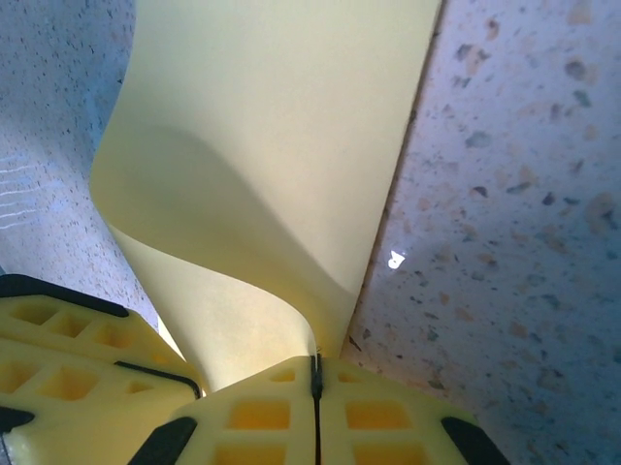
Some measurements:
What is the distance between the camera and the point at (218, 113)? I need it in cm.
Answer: 9.4 cm
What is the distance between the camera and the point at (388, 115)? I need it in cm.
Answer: 6.8 cm
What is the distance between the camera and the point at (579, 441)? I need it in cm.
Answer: 6.3 cm
